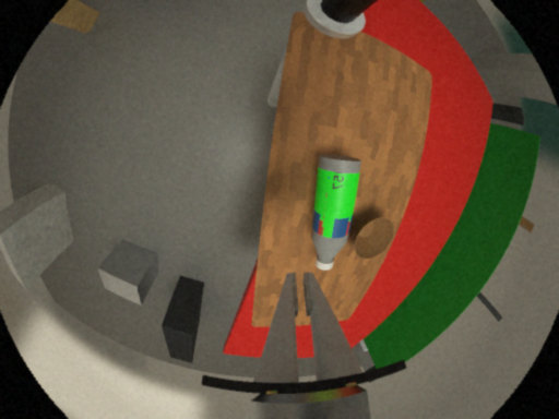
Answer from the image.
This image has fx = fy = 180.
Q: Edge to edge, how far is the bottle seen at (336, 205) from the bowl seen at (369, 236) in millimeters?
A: 16 millimeters.
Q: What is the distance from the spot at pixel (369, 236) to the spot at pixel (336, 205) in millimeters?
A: 142 millimeters.
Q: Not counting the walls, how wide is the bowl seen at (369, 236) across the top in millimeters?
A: 79 millimeters.
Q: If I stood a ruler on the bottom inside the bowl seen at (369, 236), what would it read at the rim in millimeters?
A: 34 millimeters.
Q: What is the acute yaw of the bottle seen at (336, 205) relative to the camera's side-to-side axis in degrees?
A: 89°.
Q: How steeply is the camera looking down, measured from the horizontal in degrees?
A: 65°.
